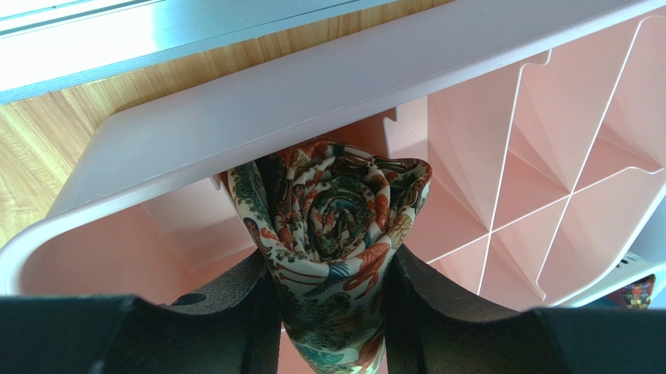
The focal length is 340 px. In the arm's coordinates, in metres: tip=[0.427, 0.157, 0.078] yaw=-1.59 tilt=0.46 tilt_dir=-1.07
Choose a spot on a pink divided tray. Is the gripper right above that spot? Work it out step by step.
Pink divided tray: pixel (313, 94)
Spot straight below the gripper: (292, 160)
Error right in the image ~ -0.007 m (measured parallel to the ground, though from here the point appears right of the landing spot)
Error up in the image ~ 0.065 m
Image right, in the arm's axes = (cos(yaw), sin(yaw)) = (cos(-1.59), sin(-1.59)) = (-0.019, -1.000)
Image up, in the arm's axes = (-sin(yaw), cos(yaw)) = (1.000, -0.019)
Move = error right * image right + error up * image up = -0.007 * (-0.019, -1.000) + 0.065 * (1.000, -0.019) = (0.065, 0.006) m
Goal = tip + move = (0.427, 0.157) + (0.065, 0.006) = (0.492, 0.163) m
Distance to move = sqrt(0.065**2 + 0.006**2) = 0.065 m
Lined up (within 0.02 m)? 0.065 >= 0.02, so no
